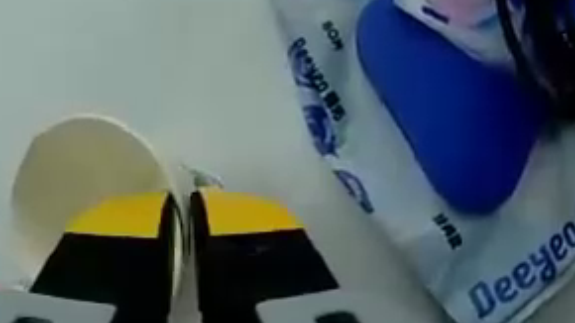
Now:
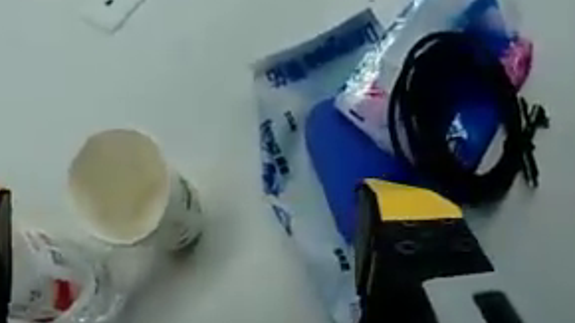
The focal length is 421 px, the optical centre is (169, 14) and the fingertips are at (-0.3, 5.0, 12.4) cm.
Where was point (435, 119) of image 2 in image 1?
[546, 7]
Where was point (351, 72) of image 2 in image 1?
out of view
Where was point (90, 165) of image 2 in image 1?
[38, 173]
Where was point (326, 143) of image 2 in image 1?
[393, 62]
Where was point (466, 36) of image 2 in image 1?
out of view
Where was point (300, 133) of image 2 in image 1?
[350, 52]
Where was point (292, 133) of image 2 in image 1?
[338, 54]
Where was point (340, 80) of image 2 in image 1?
out of view
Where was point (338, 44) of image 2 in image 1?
out of view
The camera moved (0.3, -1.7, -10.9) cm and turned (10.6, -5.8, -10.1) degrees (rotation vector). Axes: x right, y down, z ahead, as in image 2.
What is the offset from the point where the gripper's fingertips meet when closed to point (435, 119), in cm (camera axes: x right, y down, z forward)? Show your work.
Match in image 1: (546, 7)
Lens distortion: too large to triangulate
Depth ≈ 19.6 cm
Right of the camera ≈ 14.9 cm
Down from the camera ≈ 5.9 cm
Offset = (right, down, depth) − fingertips = (14.9, 5.9, 19.6) − (-0.3, 5.0, 12.4) = (15.2, 0.9, 7.2) cm
Between the fingers? no
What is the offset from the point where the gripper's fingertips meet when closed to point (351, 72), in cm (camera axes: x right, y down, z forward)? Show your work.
Match in image 1: out of view, so can't triangulate
Depth ≈ 27.9 cm
Right of the camera ≈ 13.1 cm
Down from the camera ≈ 4.1 cm
Offset = (right, down, depth) − fingertips = (13.1, 4.1, 27.9) − (-0.3, 5.0, 12.4) = (13.4, -0.9, 15.5) cm
Between the fingers? no
